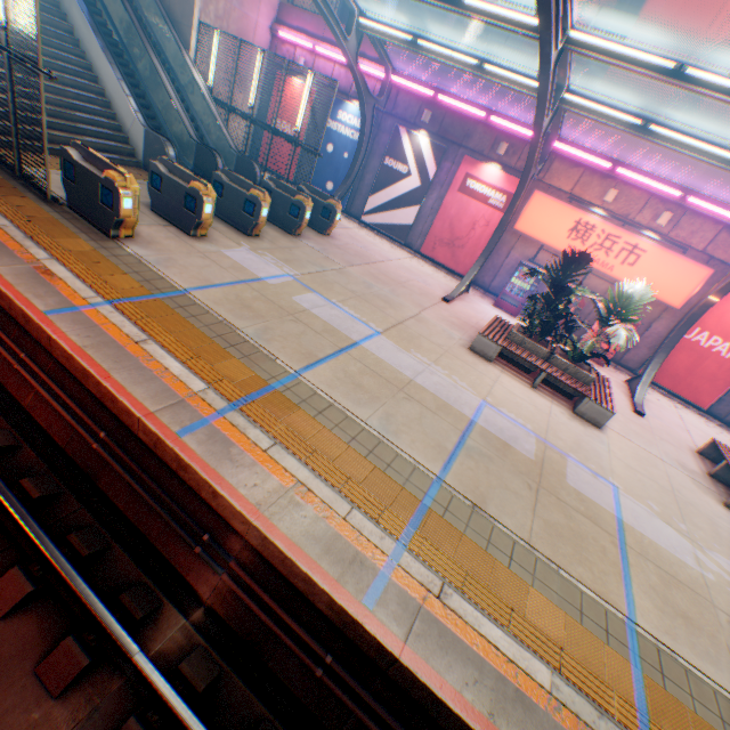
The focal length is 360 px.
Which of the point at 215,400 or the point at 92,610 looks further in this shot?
the point at 215,400

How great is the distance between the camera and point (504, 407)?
8.48 meters

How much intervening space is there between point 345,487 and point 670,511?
7212 mm

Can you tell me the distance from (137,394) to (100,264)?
3755mm

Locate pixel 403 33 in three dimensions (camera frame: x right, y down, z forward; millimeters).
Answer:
(1217, -10553, 11625)

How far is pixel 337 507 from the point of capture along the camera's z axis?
4.64 metres

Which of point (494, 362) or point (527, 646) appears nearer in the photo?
point (527, 646)

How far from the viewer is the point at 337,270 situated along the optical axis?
38.5 feet

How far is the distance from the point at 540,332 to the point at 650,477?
4357 mm

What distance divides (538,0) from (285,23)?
1660cm

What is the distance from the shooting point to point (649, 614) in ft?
16.8

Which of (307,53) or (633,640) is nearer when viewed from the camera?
(633,640)

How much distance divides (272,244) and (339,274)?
2283 millimetres

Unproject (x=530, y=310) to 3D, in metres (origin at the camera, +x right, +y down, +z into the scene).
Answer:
(4.78, -1.56, 10.52)

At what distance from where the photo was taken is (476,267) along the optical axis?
574 inches

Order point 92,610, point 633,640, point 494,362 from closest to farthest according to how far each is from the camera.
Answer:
1. point 92,610
2. point 633,640
3. point 494,362

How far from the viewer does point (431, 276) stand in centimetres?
1571

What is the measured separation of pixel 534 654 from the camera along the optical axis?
407 cm

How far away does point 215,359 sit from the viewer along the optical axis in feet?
19.8

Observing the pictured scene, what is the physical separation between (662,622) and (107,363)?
8559 mm

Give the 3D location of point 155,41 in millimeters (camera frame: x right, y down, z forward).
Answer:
(-8852, -13677, 15438)

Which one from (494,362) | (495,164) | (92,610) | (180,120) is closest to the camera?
(92,610)

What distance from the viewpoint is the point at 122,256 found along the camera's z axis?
7574 millimetres
